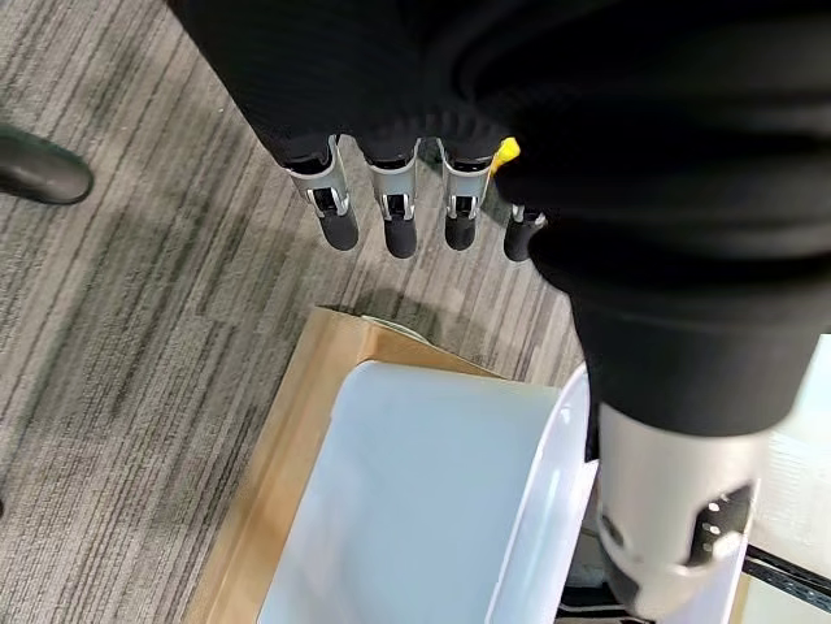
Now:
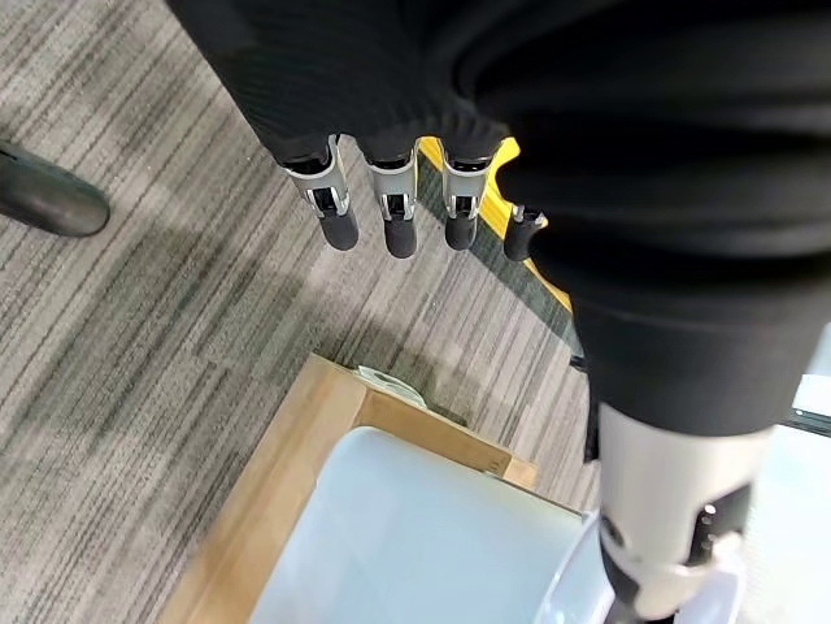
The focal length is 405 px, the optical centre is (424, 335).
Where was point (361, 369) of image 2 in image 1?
[364, 317]
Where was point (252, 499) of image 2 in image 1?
[275, 445]
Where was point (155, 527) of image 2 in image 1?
[187, 481]
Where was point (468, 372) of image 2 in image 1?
[472, 317]
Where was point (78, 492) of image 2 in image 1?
[108, 453]
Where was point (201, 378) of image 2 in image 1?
[210, 337]
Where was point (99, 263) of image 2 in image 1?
[90, 228]
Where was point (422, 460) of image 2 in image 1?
[428, 374]
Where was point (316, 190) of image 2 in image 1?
on the gripper
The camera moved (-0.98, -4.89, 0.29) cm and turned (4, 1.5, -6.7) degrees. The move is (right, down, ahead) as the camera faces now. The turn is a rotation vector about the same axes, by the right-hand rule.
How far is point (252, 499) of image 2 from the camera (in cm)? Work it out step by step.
In image 1: (275, 445)
Lens distortion: small
Corrected for the turn = (275, 445) rotated by (-4, -1.5, 6.7) degrees = (246, 458)
Disparity in y = 458 - 499 = -41 px
Pixels from centre = 458 - 335 = 123 px
Depth = (focal length * move down - pixels from centre * move ahead) / disparity = (405 * (-4.89) - 123 * 0.29) / (-41) = (-1980.45 - 35.67) / (-41) = -2016.12 / (-41) = 49.2 cm
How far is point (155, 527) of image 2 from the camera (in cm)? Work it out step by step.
In image 1: (187, 481)
Lens distortion: small
Corrected for the turn = (187, 481) rotated by (-4, -1.5, 6.7) degrees = (148, 486)
Disparity in y = 486 - 527 = -41 px
Pixels from centre = 486 - 335 = 151 px
Depth = (focal length * move down - pixels from centre * move ahead) / disparity = (405 * (-4.89) - 151 * 0.29) / (-41) = (-1980.45 - 43.79) / (-41) = -2024.24 / (-41) = 49.4 cm
